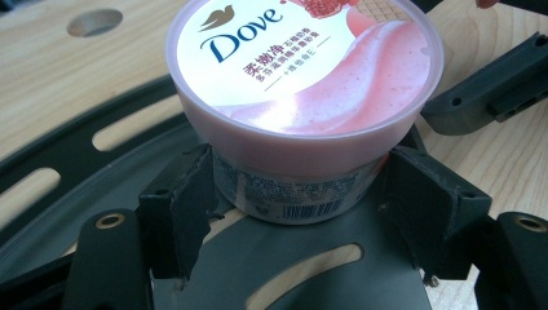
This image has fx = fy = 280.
In this photo, of the spot at pixel (264, 97) and the dark slotted plate near (304, 268), the one closer to the camera is the spot at pixel (264, 97).
In this photo, of the spot at pixel (131, 47) and the spot at pixel (401, 109), the one closer to the camera is the spot at pixel (401, 109).
In this photo, of the spot at pixel (297, 226) and the spot at pixel (238, 47), the one closer to the camera is the spot at pixel (238, 47).
